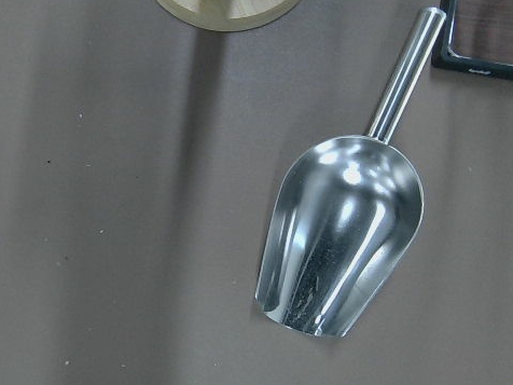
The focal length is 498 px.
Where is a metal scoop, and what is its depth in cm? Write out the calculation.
Pixel: (339, 244)
Edges: (322, 143), (424, 207)
Apparent span = √((424 − 322)² + (207 − 143)²) = 120 px
Physical span ≈ 8.4 cm
Distance = focal length × physical span / apparent span = 498 × 8.4 / 120 = 34.9 cm
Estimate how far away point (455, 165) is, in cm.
38.3
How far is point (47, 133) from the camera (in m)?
0.39
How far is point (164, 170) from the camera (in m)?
0.39
